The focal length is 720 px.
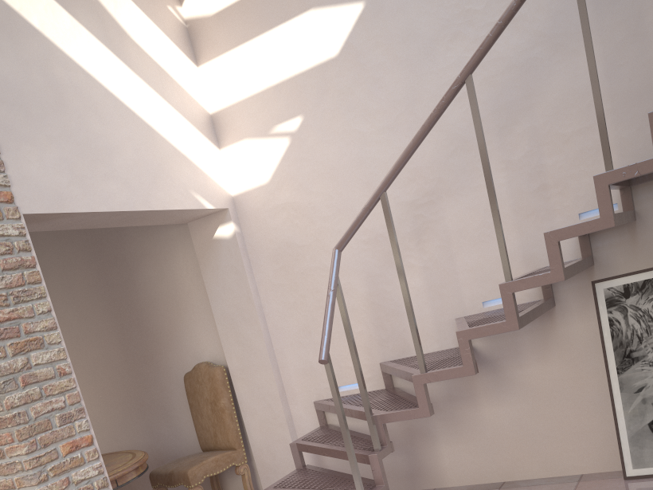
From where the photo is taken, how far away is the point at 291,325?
208 inches

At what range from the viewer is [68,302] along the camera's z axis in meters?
6.29

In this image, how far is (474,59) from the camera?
367 cm

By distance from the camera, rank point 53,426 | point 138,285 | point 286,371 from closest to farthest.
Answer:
point 53,426
point 286,371
point 138,285

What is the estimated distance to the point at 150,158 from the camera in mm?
4774

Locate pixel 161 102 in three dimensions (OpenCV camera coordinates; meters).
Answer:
(-1.05, -0.87, 5.02)

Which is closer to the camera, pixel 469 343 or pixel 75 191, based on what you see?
pixel 469 343

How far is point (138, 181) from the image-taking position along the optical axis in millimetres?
4612

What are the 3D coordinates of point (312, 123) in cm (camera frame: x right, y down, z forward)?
(-9, -75, 512)

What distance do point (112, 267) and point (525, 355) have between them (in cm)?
338

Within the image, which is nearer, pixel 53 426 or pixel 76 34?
pixel 53 426

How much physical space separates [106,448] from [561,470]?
156 inches

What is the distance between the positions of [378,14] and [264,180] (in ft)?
4.08

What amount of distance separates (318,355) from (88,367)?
7.53 ft

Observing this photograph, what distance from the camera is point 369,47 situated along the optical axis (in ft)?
16.1

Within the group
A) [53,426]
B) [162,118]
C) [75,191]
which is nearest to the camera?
[53,426]

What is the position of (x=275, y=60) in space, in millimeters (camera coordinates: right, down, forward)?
(-335, -1152, 5219)

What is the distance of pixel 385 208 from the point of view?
154 inches

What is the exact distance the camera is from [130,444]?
611cm

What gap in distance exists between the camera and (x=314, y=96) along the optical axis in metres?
5.10

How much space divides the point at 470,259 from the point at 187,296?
2251 mm

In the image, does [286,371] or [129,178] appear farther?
[286,371]

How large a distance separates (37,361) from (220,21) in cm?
281
